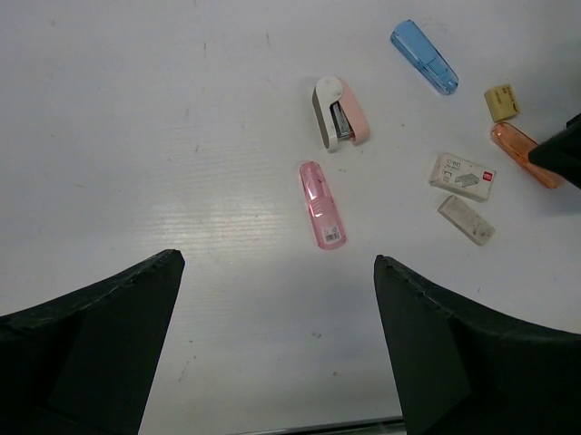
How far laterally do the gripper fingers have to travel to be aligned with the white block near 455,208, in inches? right 6.4 inches
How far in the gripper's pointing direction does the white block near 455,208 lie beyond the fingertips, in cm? 14.5 centimeters
